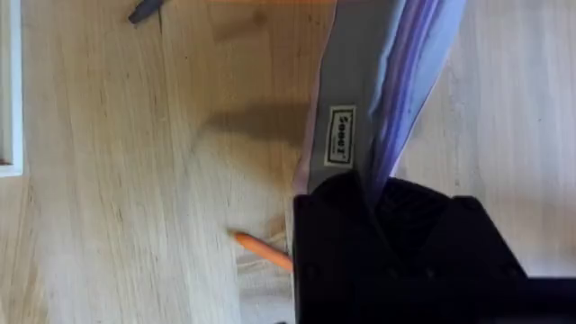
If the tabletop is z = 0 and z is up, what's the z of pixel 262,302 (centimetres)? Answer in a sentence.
Its height is 0.0 cm.

